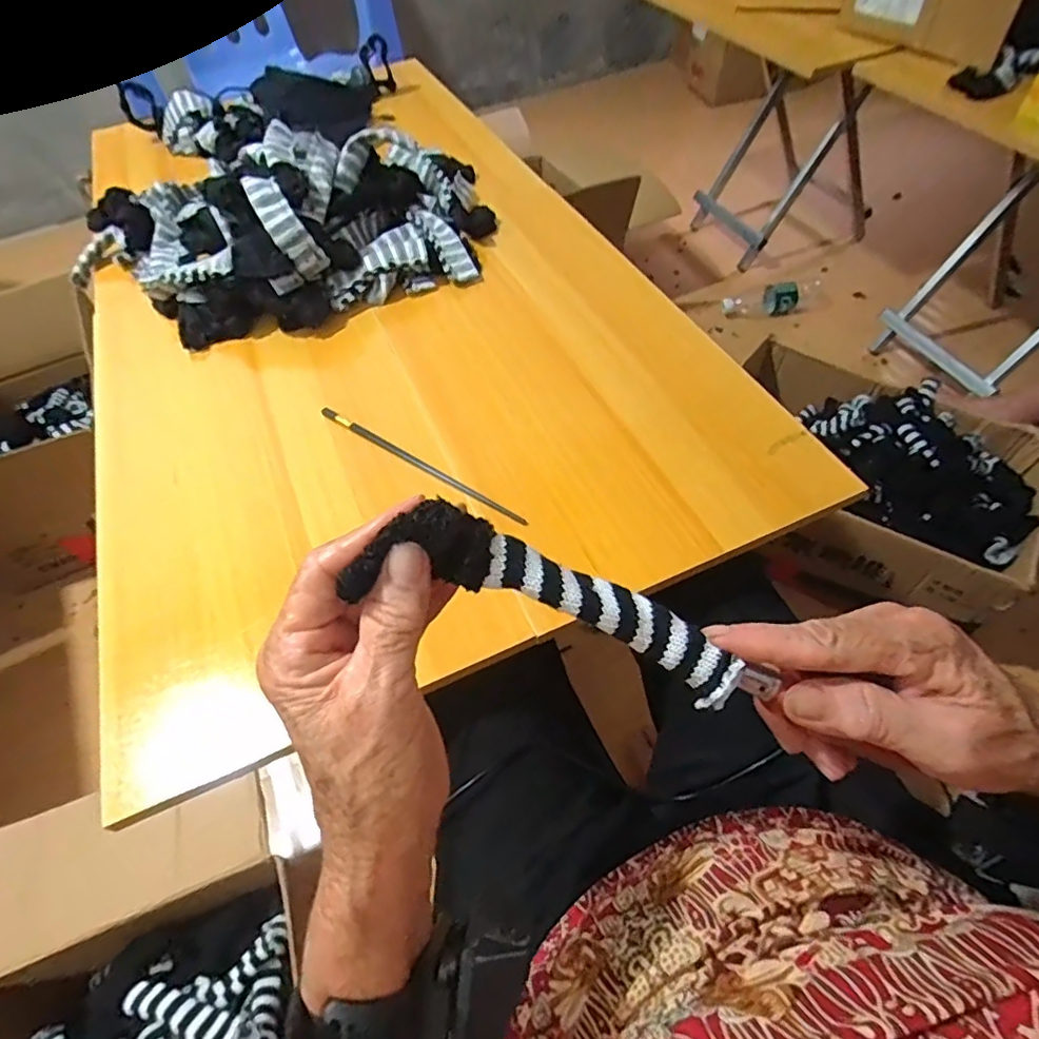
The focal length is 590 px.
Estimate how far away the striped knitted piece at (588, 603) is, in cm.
23.2
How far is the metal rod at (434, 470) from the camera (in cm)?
52.2
